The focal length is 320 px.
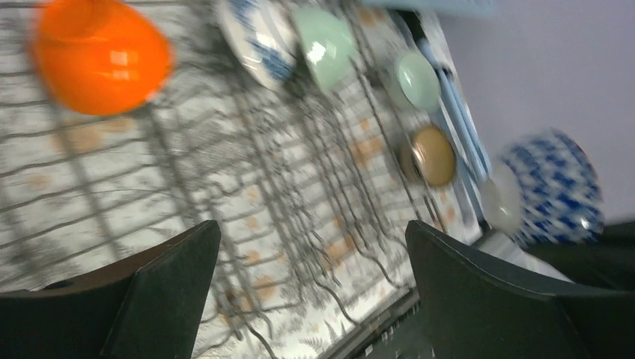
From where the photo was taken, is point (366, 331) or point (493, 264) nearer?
point (493, 264)

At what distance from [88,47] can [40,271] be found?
197mm

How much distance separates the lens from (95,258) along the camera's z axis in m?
0.30

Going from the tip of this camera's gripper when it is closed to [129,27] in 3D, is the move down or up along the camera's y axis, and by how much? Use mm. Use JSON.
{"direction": "up", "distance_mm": 155}

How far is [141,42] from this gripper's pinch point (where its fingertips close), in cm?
25.3

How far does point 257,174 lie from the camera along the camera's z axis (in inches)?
16.17

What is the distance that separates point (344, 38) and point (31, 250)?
0.39 metres

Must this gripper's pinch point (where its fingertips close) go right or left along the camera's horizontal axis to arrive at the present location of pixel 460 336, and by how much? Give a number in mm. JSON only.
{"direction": "right", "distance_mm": 44}

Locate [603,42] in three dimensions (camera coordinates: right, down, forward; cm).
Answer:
(52.6, -26.0, 58.9)

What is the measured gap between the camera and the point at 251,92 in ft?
1.40

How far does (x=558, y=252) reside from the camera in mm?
258

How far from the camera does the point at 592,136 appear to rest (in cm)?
64.2

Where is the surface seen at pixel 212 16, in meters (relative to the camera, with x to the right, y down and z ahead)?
(-0.139, -0.217, 0.415)

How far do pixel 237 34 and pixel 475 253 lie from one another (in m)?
0.32

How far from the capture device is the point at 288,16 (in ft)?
1.20

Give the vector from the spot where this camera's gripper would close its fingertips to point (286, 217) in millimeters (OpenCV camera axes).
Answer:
(-41, 26, 273)

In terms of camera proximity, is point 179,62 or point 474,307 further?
point 179,62

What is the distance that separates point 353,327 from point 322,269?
9.7 centimetres

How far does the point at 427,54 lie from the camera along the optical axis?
61.7 centimetres

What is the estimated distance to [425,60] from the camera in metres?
0.57

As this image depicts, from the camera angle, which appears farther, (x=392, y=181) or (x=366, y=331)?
(x=392, y=181)

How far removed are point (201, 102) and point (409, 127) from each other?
37.9 cm

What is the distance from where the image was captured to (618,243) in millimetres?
241

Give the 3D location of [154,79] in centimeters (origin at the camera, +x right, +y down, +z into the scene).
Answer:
(-15.2, -9.6, 29.6)

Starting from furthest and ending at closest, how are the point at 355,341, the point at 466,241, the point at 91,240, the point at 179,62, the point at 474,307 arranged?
1. the point at 466,241
2. the point at 355,341
3. the point at 179,62
4. the point at 91,240
5. the point at 474,307

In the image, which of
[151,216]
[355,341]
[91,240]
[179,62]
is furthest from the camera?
[355,341]

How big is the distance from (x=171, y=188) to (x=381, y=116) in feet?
1.20
